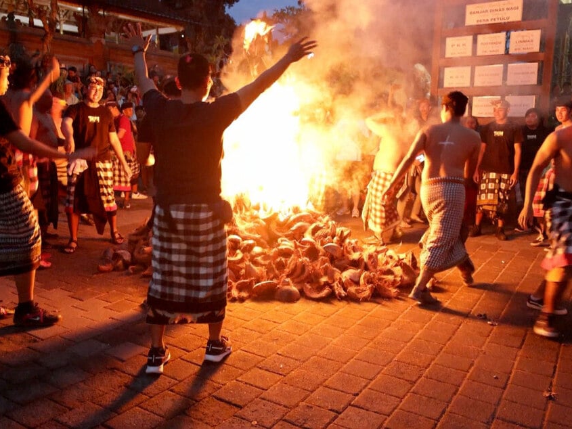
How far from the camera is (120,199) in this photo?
11034mm

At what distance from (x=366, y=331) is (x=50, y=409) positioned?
7.87ft

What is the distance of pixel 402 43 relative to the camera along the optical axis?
13.0 metres

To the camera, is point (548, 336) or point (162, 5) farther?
point (162, 5)

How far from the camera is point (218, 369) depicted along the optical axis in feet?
11.3

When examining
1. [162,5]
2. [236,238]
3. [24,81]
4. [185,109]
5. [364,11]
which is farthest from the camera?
[162,5]

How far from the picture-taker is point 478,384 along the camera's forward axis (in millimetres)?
3267

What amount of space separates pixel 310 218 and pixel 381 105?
305 cm

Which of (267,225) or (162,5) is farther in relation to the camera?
(162,5)

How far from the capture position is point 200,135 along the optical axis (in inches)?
122

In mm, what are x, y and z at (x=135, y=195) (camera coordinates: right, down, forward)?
(-3491, -446, 11511)

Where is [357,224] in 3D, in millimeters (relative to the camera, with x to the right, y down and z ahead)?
(1315, 194, 9213)

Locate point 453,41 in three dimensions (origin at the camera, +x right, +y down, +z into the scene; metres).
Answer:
(3.49, -3.61, 10.40)

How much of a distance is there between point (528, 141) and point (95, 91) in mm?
7222

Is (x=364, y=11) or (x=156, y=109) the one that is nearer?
(x=156, y=109)

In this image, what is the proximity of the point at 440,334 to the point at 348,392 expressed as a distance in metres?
1.32

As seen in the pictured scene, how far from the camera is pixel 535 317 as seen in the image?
456 cm

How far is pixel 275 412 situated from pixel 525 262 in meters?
4.86

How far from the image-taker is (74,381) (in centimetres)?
323

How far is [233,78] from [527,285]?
506 cm

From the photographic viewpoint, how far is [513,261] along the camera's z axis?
6.55 metres

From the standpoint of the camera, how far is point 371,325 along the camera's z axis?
14.1 feet

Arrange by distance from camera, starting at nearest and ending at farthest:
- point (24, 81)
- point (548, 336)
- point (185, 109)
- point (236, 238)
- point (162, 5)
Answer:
1. point (185, 109)
2. point (548, 336)
3. point (24, 81)
4. point (236, 238)
5. point (162, 5)
